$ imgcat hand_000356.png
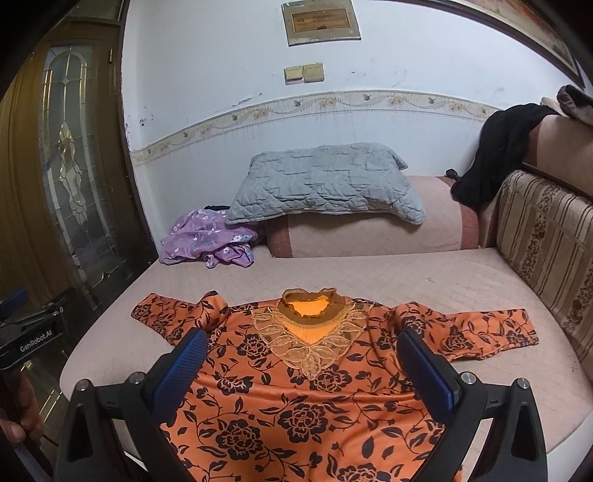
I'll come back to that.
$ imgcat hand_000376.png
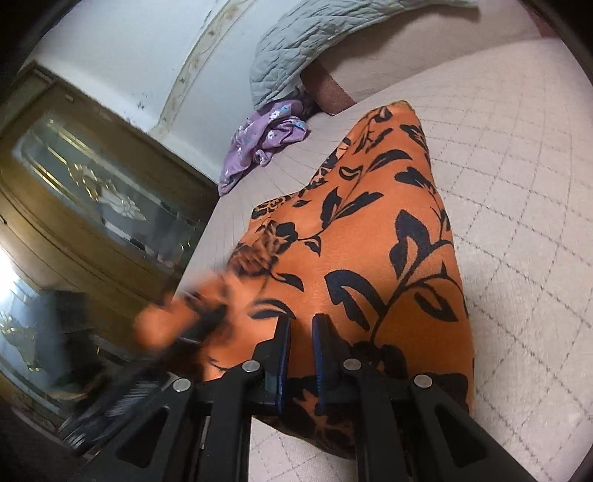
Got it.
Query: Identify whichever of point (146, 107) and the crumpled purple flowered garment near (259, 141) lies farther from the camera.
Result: Point (146, 107)
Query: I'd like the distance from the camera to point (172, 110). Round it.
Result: About 87 centimetres
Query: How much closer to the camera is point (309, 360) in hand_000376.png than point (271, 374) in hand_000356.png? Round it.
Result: 27 centimetres
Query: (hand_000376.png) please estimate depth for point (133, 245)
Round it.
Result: About 86 centimetres
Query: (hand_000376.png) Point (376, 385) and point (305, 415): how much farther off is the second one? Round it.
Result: About 2 centimetres
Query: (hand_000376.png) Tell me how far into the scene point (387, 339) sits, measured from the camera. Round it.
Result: About 9 centimetres
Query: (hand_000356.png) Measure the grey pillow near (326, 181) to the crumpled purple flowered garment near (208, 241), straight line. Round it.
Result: About 44 centimetres
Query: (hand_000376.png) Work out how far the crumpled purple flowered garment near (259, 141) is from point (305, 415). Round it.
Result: About 59 centimetres
